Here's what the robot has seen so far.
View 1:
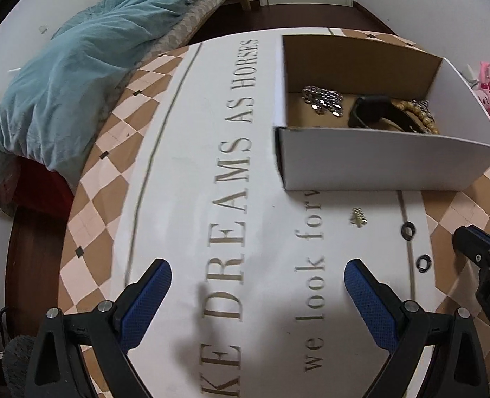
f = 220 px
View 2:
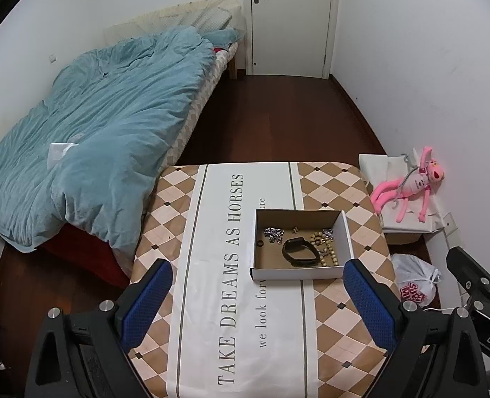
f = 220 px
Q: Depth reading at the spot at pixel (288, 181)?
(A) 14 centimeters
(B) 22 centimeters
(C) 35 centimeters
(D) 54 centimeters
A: D
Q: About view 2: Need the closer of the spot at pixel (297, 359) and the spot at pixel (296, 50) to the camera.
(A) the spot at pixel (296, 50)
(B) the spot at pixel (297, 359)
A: B
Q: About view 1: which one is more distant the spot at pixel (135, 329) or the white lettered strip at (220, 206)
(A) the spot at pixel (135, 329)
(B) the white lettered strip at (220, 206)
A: B
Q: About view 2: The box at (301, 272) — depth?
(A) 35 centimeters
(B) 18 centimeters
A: A
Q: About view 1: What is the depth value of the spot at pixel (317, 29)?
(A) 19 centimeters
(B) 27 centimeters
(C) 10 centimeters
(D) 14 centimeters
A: B
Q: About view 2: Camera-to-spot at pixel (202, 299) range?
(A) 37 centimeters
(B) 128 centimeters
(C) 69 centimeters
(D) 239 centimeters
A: A
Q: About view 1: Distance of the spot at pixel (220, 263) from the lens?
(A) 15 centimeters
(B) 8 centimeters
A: A
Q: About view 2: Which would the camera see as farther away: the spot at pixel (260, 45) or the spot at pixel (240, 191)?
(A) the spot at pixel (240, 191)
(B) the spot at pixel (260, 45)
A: B
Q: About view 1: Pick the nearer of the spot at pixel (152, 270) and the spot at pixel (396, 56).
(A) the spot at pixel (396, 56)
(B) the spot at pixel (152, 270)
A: B
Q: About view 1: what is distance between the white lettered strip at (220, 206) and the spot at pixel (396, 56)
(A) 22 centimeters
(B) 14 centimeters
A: A
